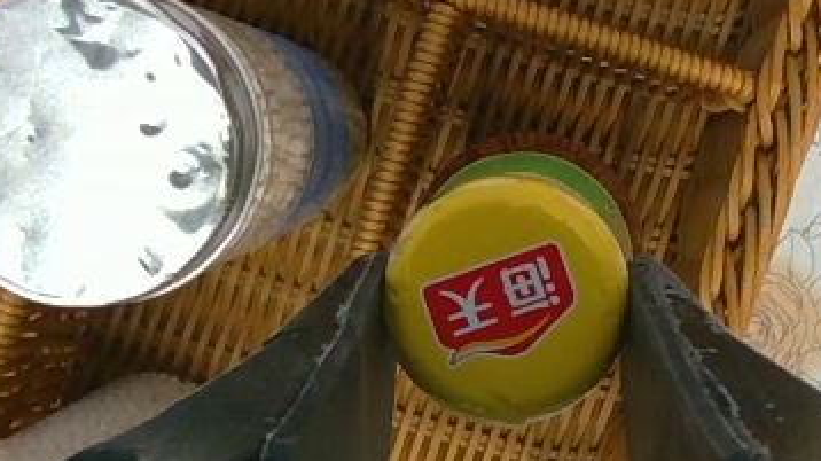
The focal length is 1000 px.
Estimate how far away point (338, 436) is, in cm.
9.3
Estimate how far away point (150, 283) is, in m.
0.171
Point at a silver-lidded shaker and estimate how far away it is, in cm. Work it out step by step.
Pixel: (136, 131)
Edges: (76, 306), (184, 6)
Size in pixels = √((184 − 76)² + (306 − 6)²) = 319 px
Actual size ≈ 5.6 cm
Distance = focal length × actual size / size in pixels = 1000 × 5.6 / 319 = 17.6 cm
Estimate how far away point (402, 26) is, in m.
0.323
